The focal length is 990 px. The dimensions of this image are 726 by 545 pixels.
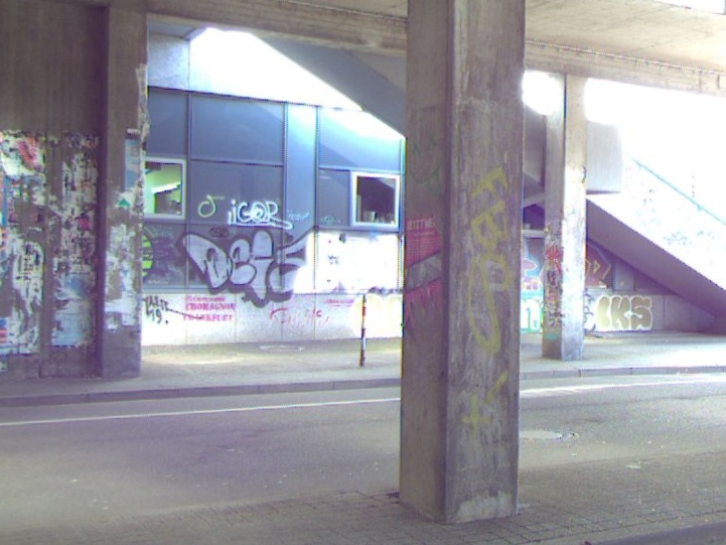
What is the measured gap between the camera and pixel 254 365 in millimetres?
13626

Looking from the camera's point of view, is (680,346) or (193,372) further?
(680,346)

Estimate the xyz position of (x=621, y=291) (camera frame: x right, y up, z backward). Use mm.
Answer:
(5611, -406, -21009)

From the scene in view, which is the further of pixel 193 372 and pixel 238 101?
pixel 238 101

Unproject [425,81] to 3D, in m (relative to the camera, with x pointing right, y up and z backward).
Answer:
(0.35, 0.99, -5.32)

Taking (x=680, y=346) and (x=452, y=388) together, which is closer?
(x=452, y=388)

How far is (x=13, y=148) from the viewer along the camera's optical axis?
482 inches

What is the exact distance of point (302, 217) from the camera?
1767cm

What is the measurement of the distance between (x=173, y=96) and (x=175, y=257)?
8.35ft

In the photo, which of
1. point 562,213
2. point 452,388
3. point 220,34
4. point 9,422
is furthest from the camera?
point 220,34

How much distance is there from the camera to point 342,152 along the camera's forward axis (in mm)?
17988

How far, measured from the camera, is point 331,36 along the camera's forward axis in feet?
46.3

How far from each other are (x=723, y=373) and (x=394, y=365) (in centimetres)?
924

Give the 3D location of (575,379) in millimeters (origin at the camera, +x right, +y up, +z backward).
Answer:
(2769, -1333, -12693)

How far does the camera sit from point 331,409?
32.8ft

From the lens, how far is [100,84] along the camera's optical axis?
1246 cm

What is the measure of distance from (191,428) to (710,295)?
1528cm

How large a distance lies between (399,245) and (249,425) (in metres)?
3.89

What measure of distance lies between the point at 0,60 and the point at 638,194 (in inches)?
462

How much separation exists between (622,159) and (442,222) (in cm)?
1417

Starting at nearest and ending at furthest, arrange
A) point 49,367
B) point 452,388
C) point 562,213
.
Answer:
point 452,388 < point 49,367 < point 562,213

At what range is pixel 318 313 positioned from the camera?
17851 millimetres

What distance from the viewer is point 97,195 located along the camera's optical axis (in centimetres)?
1255
